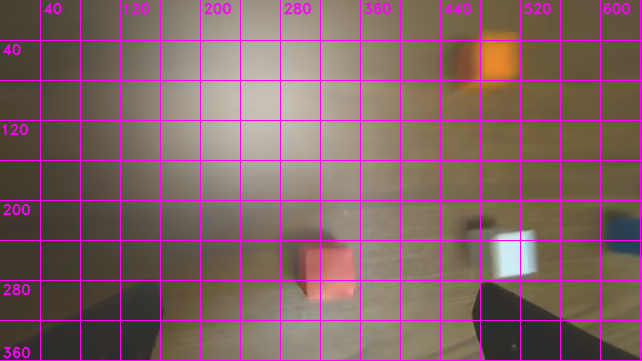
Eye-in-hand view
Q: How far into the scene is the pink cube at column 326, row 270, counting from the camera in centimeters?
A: 17.6cm
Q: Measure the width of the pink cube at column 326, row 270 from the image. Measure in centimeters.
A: 3.0cm
